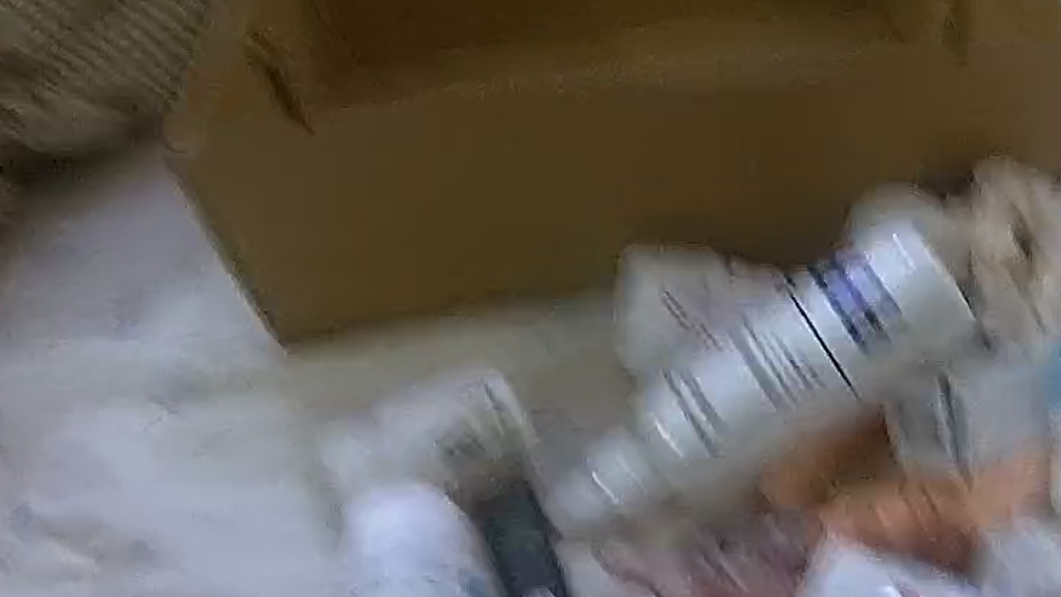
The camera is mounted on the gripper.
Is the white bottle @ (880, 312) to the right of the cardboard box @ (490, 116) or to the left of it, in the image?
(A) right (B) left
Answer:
A
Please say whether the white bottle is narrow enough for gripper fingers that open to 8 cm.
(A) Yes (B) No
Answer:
A
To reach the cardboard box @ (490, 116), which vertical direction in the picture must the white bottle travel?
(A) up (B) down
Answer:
A
